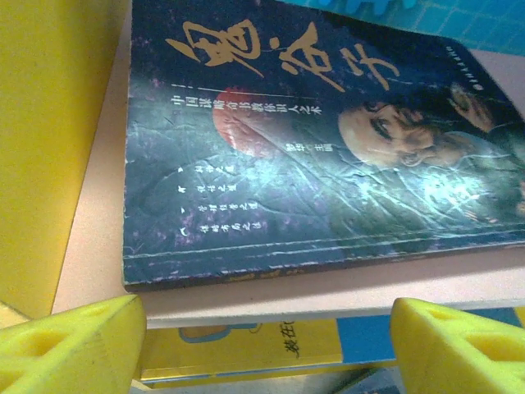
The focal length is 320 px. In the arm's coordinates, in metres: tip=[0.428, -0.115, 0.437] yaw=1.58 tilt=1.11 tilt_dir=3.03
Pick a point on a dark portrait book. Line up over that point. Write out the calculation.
Dark portrait book: pixel (303, 139)
Where the gripper would land: (253, 329)
Offset right in the picture: about 0.017 m
Offset up in the picture: about 0.075 m
Picture right, in the arm's axes = (cos(yaw), sin(yaw)) = (cos(1.58), sin(1.58)) = (-0.009, 1.000)
Picture up, in the arm's axes = (-sin(yaw), cos(yaw)) = (-1.000, -0.009)
Move = offset right * picture right + offset up * picture up = 0.017 * (-0.009, 1.000) + 0.075 * (-1.000, -0.009) = (-0.075, 0.016) m
Goal = tip + move = (0.428, -0.115) + (-0.075, 0.016) = (0.353, -0.099) m
Distance to move = sqrt((-0.075)^2 + 0.016^2) = 0.077 m
Lined up before the move (within 0.02 m)? 0.077 >= 0.02, so no
